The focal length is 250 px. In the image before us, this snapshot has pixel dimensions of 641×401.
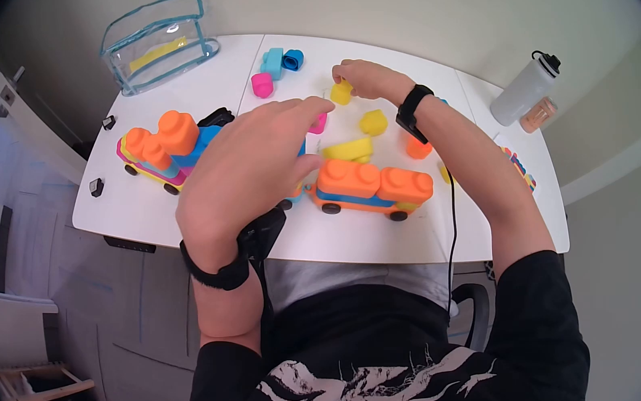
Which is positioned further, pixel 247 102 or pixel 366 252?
pixel 247 102

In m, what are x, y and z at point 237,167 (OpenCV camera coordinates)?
(-0.053, -0.021, 0.151)

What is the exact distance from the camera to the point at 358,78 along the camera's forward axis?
37.2cm

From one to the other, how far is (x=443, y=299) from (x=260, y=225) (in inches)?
17.49

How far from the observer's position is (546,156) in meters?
0.578

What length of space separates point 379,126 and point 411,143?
8.0 cm

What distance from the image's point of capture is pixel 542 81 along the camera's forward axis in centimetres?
39.2

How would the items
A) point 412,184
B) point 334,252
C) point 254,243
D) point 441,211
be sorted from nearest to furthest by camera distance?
point 254,243, point 412,184, point 334,252, point 441,211

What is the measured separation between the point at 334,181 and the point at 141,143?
287 mm

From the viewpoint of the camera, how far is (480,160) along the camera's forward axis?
0.253 meters

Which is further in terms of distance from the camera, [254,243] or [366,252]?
[366,252]

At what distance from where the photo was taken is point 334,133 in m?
0.487

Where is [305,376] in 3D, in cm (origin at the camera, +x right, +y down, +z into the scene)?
(-1.9, 21.5, 24.8)

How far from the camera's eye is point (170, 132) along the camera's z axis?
23.0cm

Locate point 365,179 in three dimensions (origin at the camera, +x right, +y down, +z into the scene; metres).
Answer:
(0.063, -0.029, 0.345)

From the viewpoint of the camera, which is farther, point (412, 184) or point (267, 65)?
point (267, 65)

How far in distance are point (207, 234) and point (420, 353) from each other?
1.108 ft

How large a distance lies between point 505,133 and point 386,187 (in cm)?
56.9

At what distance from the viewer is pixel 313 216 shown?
0.417 meters

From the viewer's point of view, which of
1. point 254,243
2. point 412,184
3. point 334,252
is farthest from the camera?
point 334,252

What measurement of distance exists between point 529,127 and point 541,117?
62mm

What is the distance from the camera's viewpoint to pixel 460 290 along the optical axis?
50.0cm

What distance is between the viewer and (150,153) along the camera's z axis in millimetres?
284
